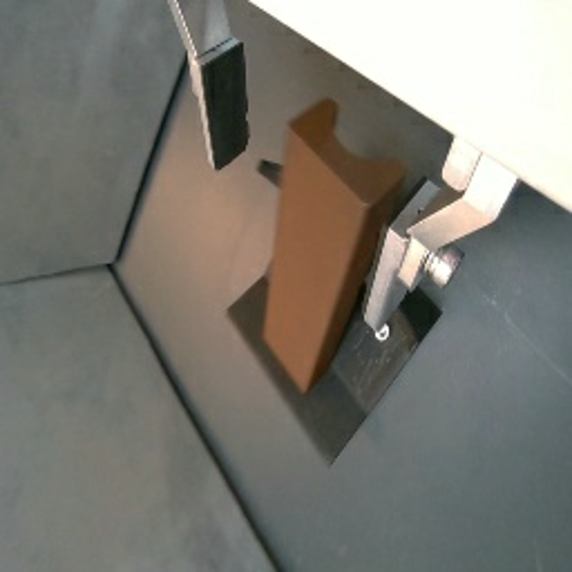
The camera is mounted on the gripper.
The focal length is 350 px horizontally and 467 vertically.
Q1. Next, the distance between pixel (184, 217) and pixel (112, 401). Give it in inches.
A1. around 6.5 inches

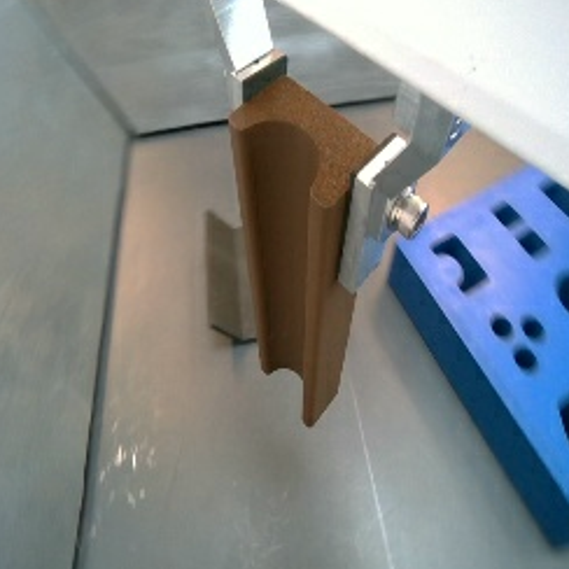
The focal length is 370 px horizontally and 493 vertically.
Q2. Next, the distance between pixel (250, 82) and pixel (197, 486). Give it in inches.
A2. around 10.7 inches

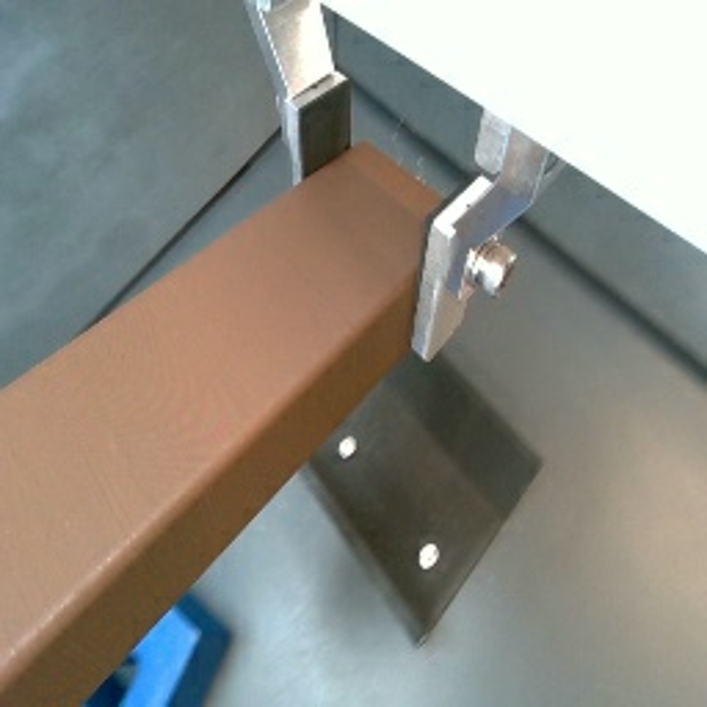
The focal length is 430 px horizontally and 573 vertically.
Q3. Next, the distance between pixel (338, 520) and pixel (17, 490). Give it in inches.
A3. around 6.8 inches

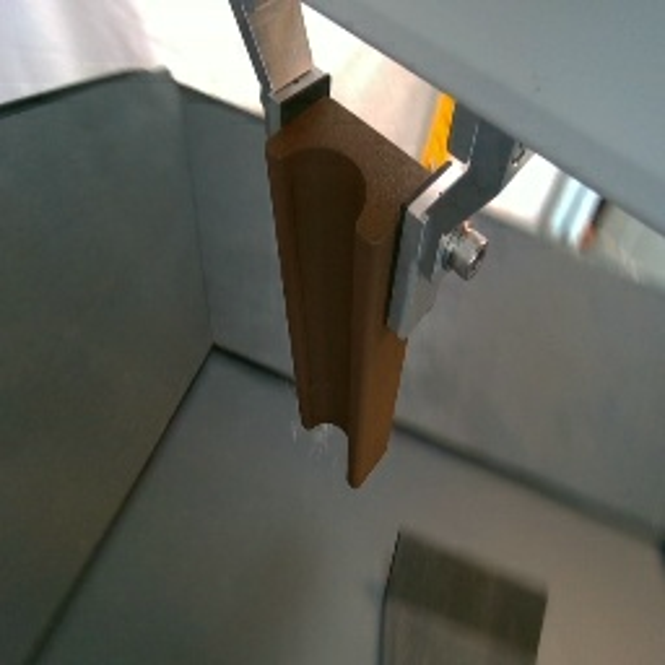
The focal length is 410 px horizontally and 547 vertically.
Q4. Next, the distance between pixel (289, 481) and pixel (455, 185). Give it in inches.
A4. around 11.7 inches

